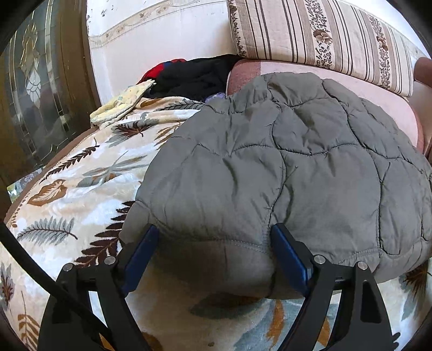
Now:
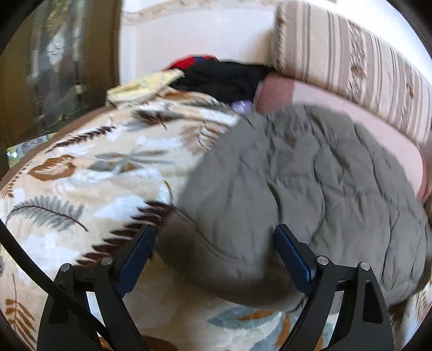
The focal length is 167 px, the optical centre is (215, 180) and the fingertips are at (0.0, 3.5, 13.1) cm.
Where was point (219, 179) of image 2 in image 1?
[173, 165]
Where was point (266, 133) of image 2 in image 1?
[229, 114]
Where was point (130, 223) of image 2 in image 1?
[110, 225]
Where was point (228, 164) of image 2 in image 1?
[184, 150]
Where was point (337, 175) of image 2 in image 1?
[301, 136]
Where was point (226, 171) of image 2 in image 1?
[181, 156]
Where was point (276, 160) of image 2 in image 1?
[233, 135]
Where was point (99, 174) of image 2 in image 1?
[86, 189]
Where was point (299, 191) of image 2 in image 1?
[255, 160]
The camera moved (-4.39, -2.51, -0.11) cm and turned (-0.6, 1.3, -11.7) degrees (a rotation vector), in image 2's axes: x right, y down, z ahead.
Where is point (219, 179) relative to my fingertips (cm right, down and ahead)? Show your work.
In image 1: (173, 165)
Lens distortion: small
Corrected for the turn = (173, 165) rotated by (0.6, -1.3, 11.7) degrees = (173, 155)
Shift in x = 173 - 219 = -46 px
Pixels from centre = 173 - 215 = -42 px
Depth = (focal length × move right - pixels from centre × move ahead) / shift = (167 × (-4.39) - (-42) × (-0.11)) / (-46) = (-733.13 - 4.62) / (-46) = -737.75 / (-46) = 16.0 cm
Right of the camera = (x - centre x) × depth / focal length = (219 - 215) × 16.0 / 167 = 0.4 cm
Down from the camera = (y - centre y) × depth / focal length = (179 - 180) × 16.0 / 167 = -0.1 cm
From the fingertips = (right, down, depth) - fingertips = (0.4, -0.1, 16.0) - (0.0, 3.5, 13.1) = (0.4, -3.6, 2.9) cm
Is that point where the fingertips would close? no
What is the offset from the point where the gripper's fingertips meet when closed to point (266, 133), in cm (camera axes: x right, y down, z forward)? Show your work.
In image 1: (229, 114)
Lens distortion: too large to triangulate
Depth by eye ≈ 22.4 cm
Right of the camera ≈ 7.4 cm
Down from the camera ≈ -6.7 cm
From the fingertips = (right, down, depth) - fingertips = (7.4, -6.7, 22.4) - (0.0, 3.5, 13.1) = (7.4, -10.2, 9.3) cm
Is that point where the fingertips would close? no
